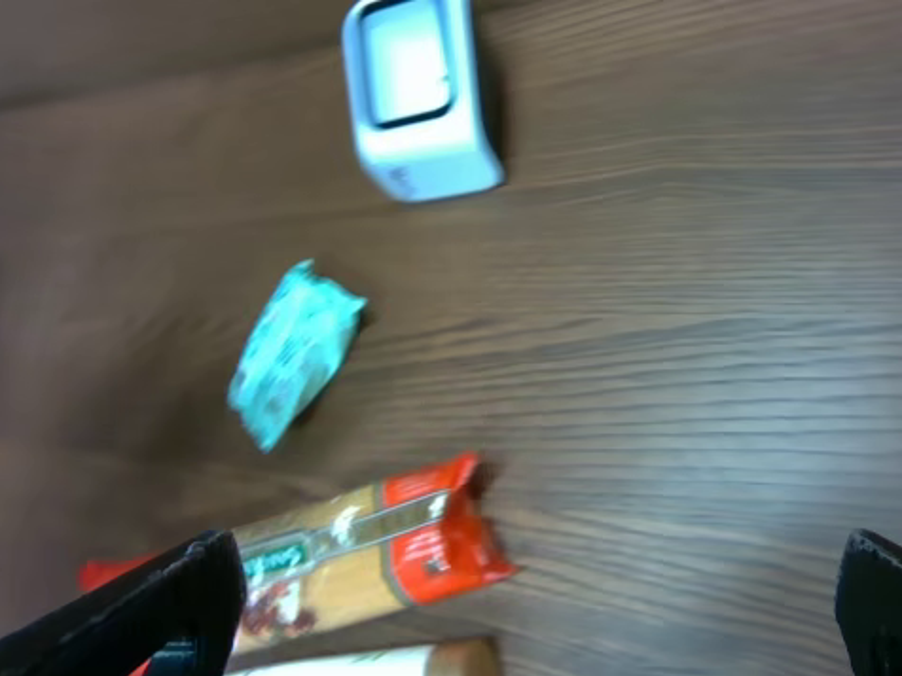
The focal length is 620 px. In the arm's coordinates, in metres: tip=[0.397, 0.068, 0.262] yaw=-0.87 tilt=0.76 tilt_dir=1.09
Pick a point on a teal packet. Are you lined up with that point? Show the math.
Teal packet: at (304, 332)
Spot straight below the gripper: (701, 519)
Gap right in the image ≈ -0.270 m
Gap up in the image ≈ 0.127 m
Image right, in the arm's axes = (cos(yaw), sin(yaw)) = (cos(-0.87), sin(-0.87)) = (0.645, -0.764)
Image up, in the arm's axes = (-sin(yaw), cos(yaw)) = (0.764, 0.645)
Move = gap right · image right + gap up · image up = -0.270 · (0.645, -0.764) + 0.127 · (0.764, 0.645) = (-0.077, 0.288) m
Goal = tip + move = (0.397, 0.068) + (-0.077, 0.288) = (0.320, 0.356) m
Length of the move = √((-0.077)² + 0.288²) = 0.298 m
Lined up (within 0.02 m)? 0.298 ≥ 0.02, so no
